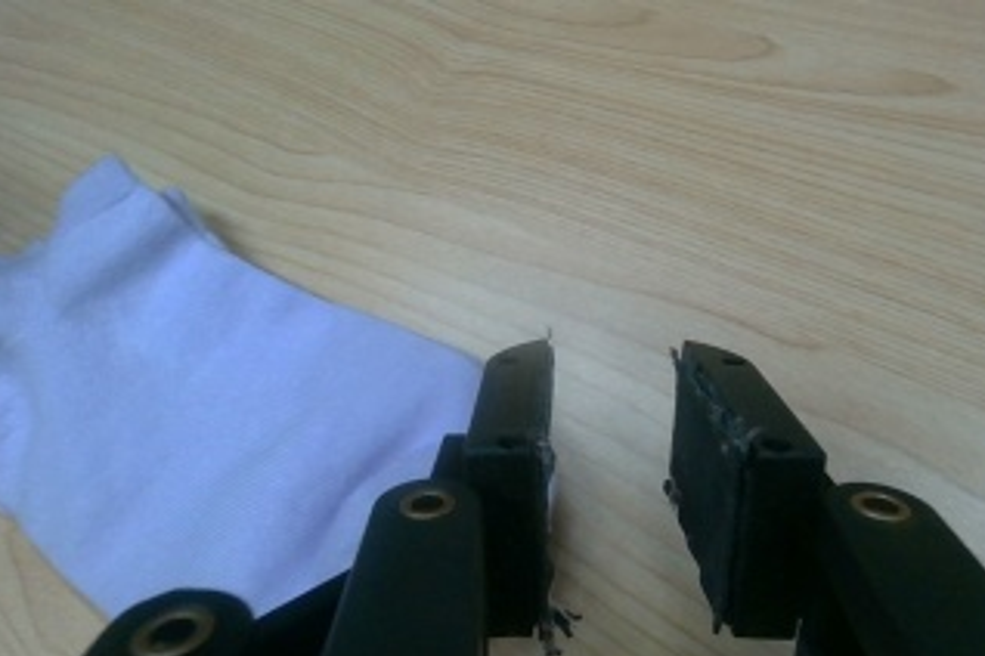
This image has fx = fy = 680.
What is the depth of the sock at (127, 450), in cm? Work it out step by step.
Actual span ≈ 8.4 cm
Opposite edges: (60, 568), (236, 259)
Span in the image = √((236 - 60)² + (568 - 259)²) = 356 px
Depth = focal length × actual span / span in the image = 680 × 8.4 / 356 = 16.0 cm
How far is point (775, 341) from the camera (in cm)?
15.6
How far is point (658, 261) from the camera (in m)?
0.172
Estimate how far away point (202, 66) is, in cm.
24.1
